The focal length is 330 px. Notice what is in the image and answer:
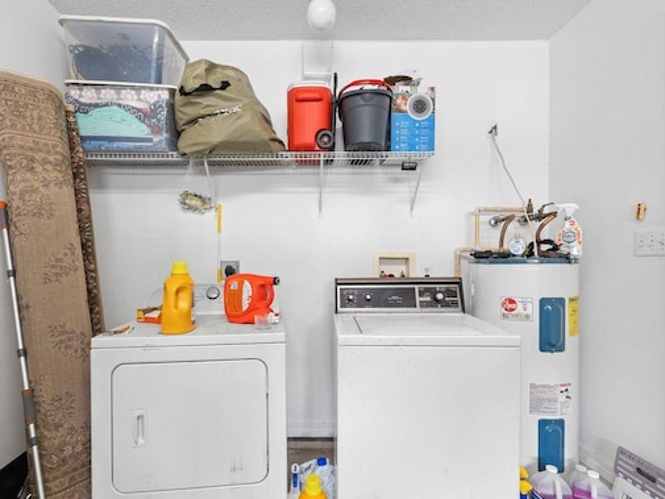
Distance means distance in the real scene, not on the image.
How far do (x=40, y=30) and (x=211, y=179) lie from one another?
112 cm

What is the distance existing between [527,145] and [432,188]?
2.17 feet

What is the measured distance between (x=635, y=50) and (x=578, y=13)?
50cm

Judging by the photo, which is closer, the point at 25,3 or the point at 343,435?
the point at 343,435

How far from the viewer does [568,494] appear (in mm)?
1505

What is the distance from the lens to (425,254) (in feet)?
7.20

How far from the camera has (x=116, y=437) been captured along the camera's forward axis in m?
1.11

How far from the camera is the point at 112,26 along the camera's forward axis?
1.60m

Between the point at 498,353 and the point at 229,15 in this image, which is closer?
the point at 498,353

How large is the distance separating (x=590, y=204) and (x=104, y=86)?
264 centimetres

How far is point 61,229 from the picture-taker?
1.35 meters

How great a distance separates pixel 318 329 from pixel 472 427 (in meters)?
1.07

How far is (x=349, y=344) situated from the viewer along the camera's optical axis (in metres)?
1.24

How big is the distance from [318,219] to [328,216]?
0.23 feet

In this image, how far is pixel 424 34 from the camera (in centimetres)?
215

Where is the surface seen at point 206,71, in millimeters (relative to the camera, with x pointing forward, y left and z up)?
(1570, 618, 855)

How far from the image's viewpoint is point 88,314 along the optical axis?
1410 mm

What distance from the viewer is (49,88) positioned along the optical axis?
140 cm

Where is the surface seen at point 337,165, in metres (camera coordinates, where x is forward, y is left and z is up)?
(2.09, -0.02, 0.52)

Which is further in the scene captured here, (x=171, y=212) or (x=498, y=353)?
(x=171, y=212)

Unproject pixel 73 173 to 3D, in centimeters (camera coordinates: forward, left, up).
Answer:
(151, 127, 37)
